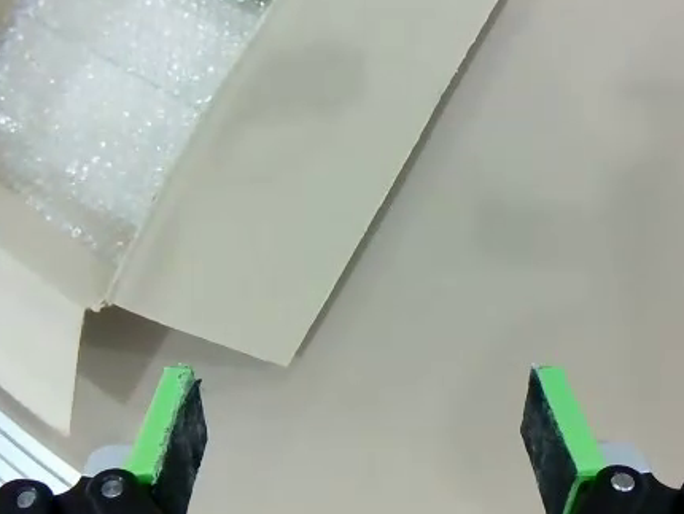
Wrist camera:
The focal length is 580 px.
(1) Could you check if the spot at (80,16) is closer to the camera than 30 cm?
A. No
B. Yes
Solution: A.
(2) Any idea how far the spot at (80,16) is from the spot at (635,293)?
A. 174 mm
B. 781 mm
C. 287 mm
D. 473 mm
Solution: D.
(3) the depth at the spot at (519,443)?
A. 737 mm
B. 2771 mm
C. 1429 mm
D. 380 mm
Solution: D.
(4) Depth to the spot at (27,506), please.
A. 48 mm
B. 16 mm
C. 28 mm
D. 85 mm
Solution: D.
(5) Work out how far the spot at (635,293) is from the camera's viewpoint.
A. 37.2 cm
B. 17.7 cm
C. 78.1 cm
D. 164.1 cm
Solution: A.
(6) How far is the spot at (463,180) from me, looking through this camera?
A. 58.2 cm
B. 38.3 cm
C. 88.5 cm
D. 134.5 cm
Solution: B.
